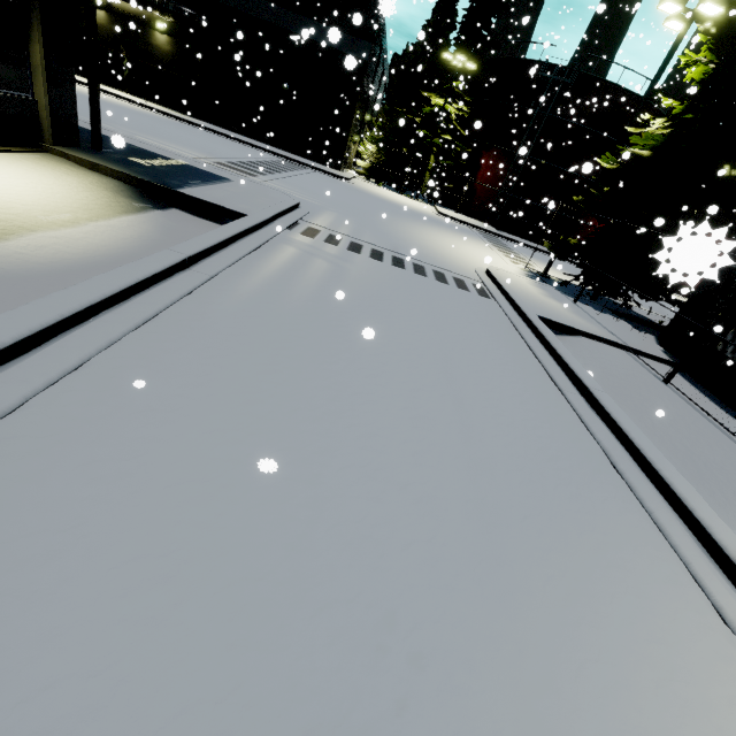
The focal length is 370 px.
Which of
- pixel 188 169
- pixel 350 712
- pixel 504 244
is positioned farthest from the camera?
pixel 504 244

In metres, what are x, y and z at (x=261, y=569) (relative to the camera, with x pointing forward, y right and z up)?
(2.53, -0.73, -1.39)

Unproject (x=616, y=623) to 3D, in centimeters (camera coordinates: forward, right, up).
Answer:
(306, 207, -213)

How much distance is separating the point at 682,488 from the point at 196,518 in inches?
222

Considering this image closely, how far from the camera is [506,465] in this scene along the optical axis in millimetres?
4418

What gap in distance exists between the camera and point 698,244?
0.99m

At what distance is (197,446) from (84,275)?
4.00 m

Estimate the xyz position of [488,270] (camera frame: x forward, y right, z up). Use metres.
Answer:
(13.83, 4.52, 3.65)

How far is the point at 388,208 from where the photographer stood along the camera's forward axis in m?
21.9

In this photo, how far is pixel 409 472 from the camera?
3797 mm

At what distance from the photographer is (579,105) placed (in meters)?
28.9

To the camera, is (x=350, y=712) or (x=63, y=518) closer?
(x=350, y=712)

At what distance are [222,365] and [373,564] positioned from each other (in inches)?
108

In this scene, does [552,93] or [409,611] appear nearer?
[409,611]

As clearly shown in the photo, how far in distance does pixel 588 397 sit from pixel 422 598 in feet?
17.9

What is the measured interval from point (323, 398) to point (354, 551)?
6.22ft

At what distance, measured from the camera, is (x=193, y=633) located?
83.7 inches

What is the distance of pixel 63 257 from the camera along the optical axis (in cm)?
564

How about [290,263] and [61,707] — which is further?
[290,263]

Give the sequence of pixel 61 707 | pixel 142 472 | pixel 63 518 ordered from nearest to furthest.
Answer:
pixel 61 707
pixel 63 518
pixel 142 472

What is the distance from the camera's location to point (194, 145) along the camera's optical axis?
61.1 feet

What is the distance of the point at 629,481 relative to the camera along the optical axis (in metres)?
4.87

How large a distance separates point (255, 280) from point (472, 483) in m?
5.07
